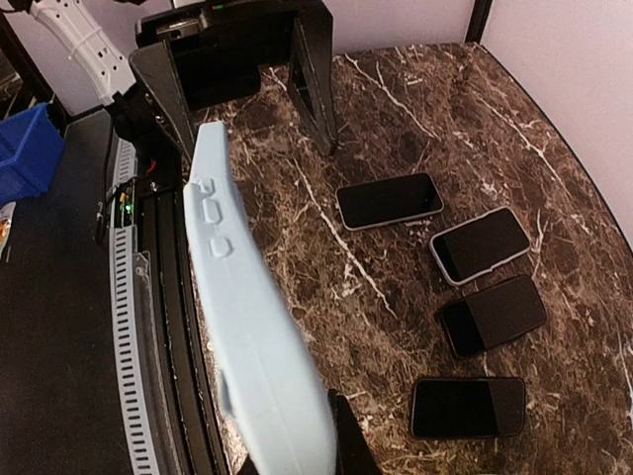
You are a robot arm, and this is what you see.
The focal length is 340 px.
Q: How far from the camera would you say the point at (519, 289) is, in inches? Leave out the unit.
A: 15.3
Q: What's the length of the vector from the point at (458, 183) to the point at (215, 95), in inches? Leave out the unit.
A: 16.0
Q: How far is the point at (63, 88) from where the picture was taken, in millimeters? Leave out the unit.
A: 550
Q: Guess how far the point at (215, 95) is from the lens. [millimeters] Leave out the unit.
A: 196
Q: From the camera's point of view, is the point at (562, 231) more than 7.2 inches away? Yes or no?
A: Yes.
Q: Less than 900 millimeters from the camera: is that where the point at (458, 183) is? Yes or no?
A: Yes.
